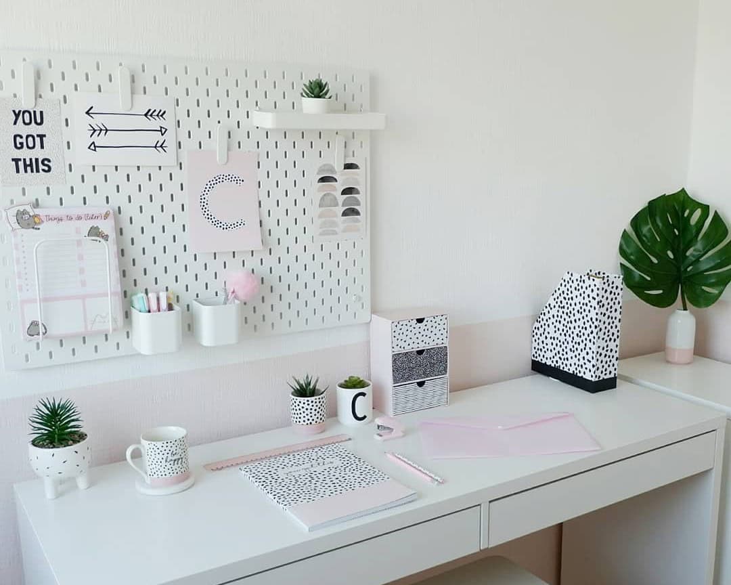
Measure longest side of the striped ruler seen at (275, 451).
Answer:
29 centimetres
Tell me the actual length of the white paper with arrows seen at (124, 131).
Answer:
19 centimetres
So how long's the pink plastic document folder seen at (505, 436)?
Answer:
34 centimetres
